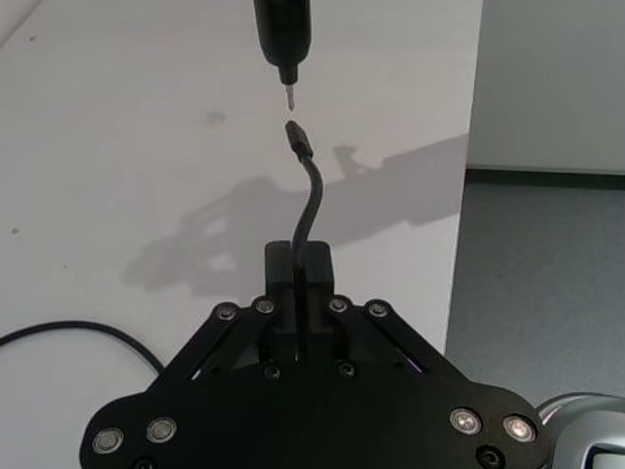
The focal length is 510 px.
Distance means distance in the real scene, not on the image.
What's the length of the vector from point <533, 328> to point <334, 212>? 94.3 centimeters
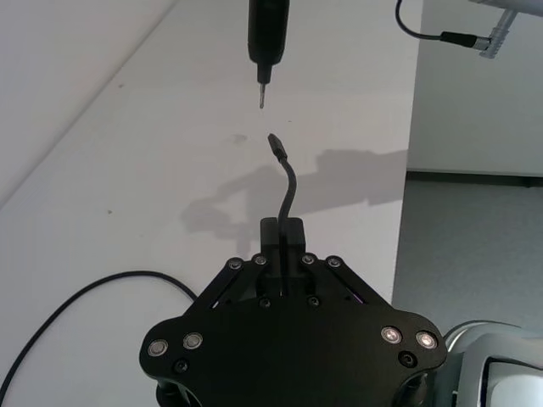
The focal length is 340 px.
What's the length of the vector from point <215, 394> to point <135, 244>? 32.0 centimeters
